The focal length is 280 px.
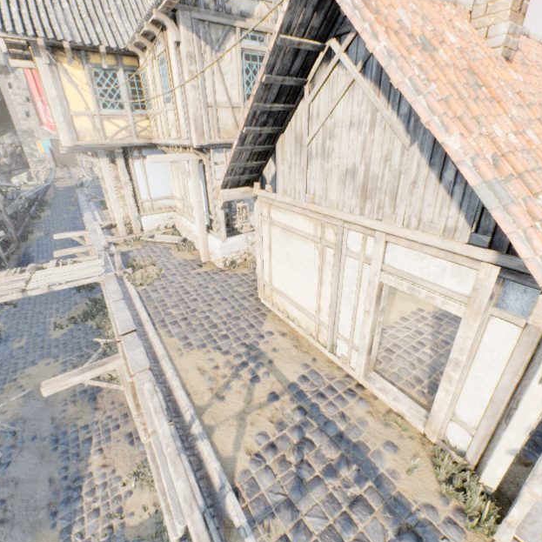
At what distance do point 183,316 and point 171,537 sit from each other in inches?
181

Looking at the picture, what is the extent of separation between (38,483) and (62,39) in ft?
40.8

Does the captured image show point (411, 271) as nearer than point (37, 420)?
Yes

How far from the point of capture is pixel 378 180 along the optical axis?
3740 millimetres

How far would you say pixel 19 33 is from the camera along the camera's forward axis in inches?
318

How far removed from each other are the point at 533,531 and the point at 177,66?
35.8 ft

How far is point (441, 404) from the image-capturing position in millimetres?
3931

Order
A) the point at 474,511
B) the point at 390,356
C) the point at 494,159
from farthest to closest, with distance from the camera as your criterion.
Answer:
the point at 390,356 > the point at 474,511 > the point at 494,159

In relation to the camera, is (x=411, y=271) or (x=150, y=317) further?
(x=150, y=317)

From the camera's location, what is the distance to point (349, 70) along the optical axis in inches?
144

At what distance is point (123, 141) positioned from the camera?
10.7m

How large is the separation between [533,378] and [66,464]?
988 centimetres

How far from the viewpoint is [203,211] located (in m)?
9.65

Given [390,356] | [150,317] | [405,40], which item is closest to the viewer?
[405,40]

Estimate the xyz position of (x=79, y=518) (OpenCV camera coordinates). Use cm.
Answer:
(-422, 547, 620)

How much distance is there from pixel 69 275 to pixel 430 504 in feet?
34.7

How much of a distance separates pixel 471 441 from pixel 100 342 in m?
12.2

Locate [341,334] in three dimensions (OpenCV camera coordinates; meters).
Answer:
(1.37, 1.24, 5.43)

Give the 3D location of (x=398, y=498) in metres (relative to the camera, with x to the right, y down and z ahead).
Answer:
(1.64, 2.94, 3.62)

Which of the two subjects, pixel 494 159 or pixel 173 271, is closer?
pixel 494 159

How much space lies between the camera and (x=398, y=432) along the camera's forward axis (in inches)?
173

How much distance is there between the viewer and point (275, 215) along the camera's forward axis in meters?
6.24

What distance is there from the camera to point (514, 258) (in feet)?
8.91
